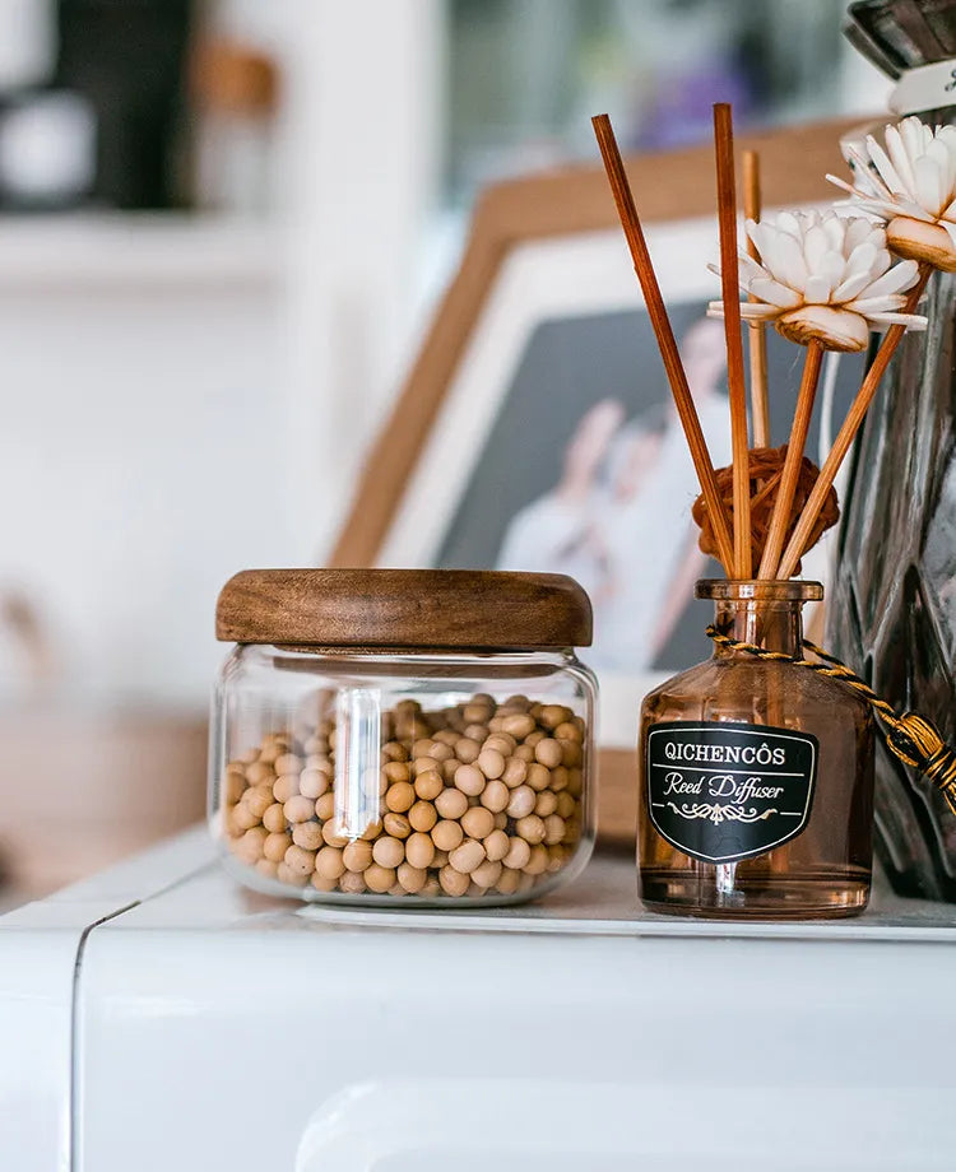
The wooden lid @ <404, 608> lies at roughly 0.570 m from the camera.
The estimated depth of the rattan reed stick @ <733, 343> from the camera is 0.581 m.
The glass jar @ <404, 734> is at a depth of 0.588 m.
